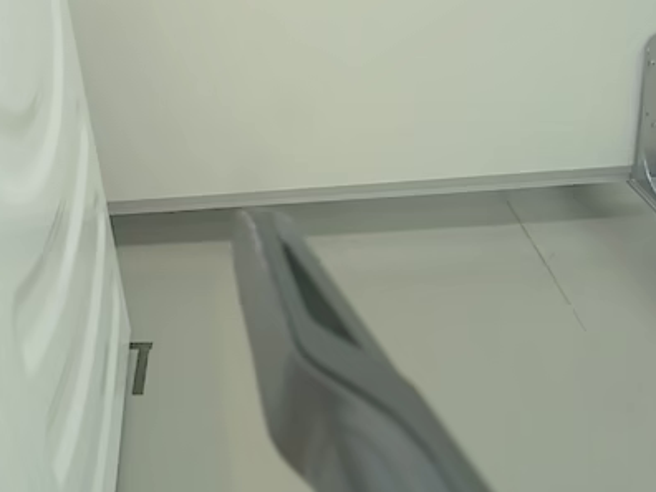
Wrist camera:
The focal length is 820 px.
camera to the point at [128, 264] distance pls
(in inches) A rough figure will do. -> 40
Work out how far the point at [128, 264] is from the point at [217, 58]. (in inches) A rough figure will do. -> 11
Is the distance from the camera to the point at [57, 80] smaller than the distance from the camera to the point at [342, 115]? Write 1 for yes and 0 for no. -> 1
depth from camera for the point at [347, 158]
(in inches) A rough figure will do. -> 39
Can you estimate how far the point at [156, 206] is from the point at [57, 80]? (in inches) A rough figure will do. -> 16
Please compute the straight-line distance between the point at [454, 231] and the point at [347, 158]. (in inches) A rough figure will do. -> 7
